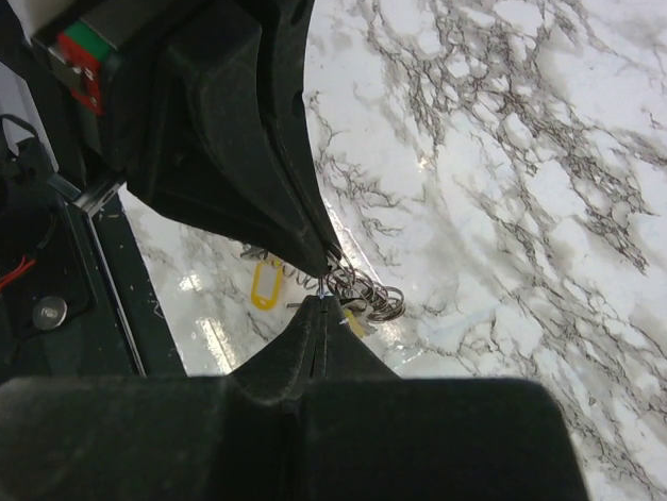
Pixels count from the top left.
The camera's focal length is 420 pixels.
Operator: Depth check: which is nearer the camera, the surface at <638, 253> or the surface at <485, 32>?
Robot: surface at <638, 253>
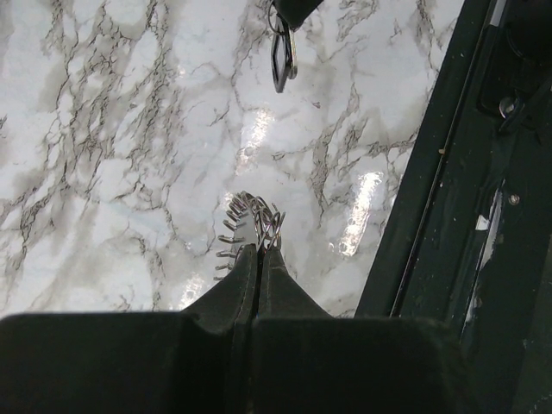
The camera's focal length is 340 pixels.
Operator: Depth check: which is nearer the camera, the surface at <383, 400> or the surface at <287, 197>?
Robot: surface at <383, 400>
